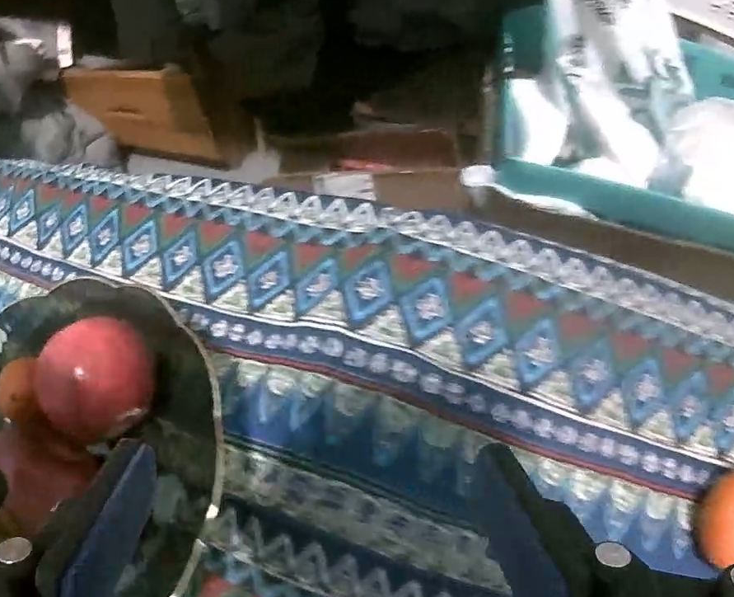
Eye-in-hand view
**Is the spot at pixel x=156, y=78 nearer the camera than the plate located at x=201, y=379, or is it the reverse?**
The plate located at x=201, y=379

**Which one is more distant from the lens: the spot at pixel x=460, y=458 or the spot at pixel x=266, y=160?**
The spot at pixel x=266, y=160

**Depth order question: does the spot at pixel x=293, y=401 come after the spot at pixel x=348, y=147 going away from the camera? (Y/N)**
N

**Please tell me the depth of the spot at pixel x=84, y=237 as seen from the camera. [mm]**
352 millimeters

